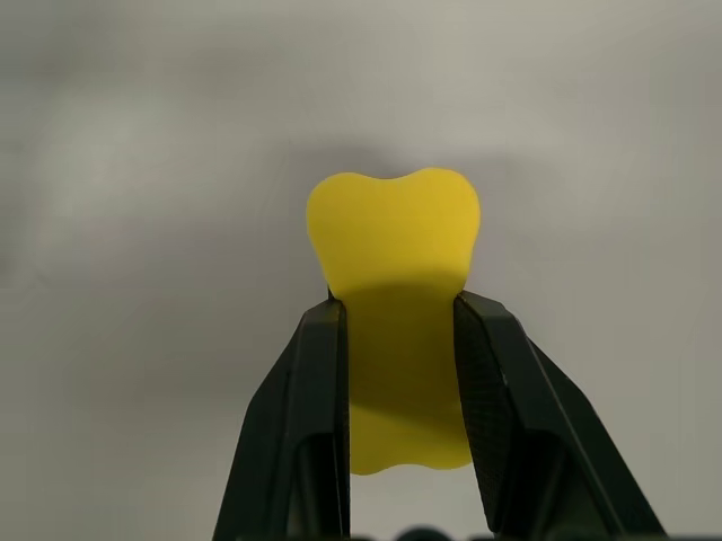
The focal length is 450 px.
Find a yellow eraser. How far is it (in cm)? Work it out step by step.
Pixel: (392, 239)
Edge pixels: (391, 179), (409, 463)
Span in pixels = sqrt((409 - 391)**2 + (463 - 179)**2) = 285 px
Real span ~ 6.0 cm
Depth = focal length * real span / span in pixels = 450 * 6.0 / 285 = 9.5 cm
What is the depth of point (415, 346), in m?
0.093
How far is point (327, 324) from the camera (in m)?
0.077
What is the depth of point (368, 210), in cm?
9.2
